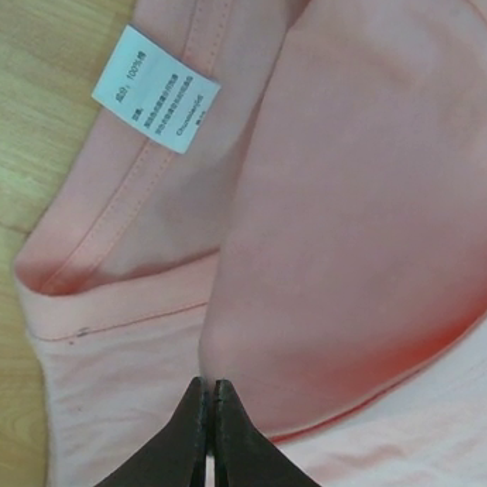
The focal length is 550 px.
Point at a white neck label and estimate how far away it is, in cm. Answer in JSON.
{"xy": [147, 88], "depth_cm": 17.0}
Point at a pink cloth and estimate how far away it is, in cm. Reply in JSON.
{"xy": [398, 237], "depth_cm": 22.5}
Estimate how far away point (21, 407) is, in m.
0.232
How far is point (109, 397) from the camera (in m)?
0.236
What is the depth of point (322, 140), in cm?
19.9
